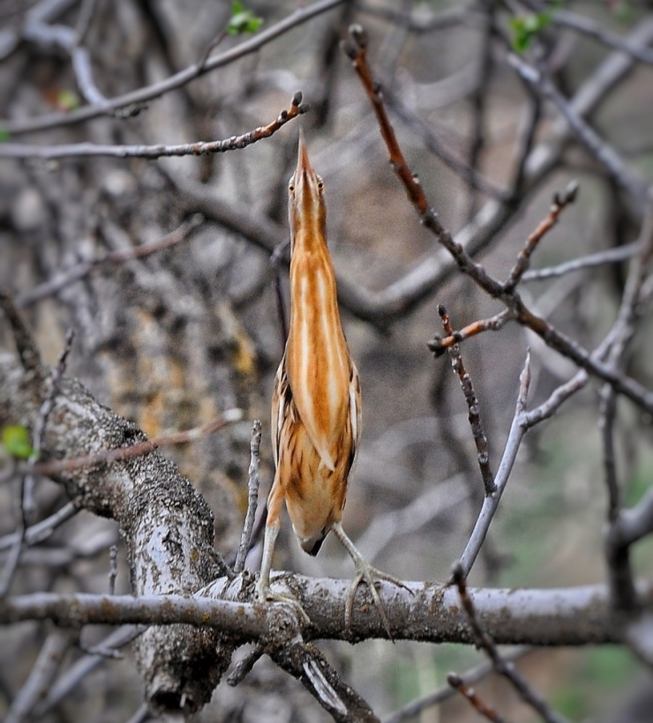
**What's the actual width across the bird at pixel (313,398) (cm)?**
approx. 5.2 cm

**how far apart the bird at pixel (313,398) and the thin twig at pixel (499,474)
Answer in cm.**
approx. 12.7 cm

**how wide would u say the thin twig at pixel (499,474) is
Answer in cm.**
approx. 0.8 cm

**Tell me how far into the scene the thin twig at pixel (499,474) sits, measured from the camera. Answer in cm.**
approx. 81.0 cm

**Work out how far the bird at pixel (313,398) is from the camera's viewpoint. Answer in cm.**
approx. 79.1 cm

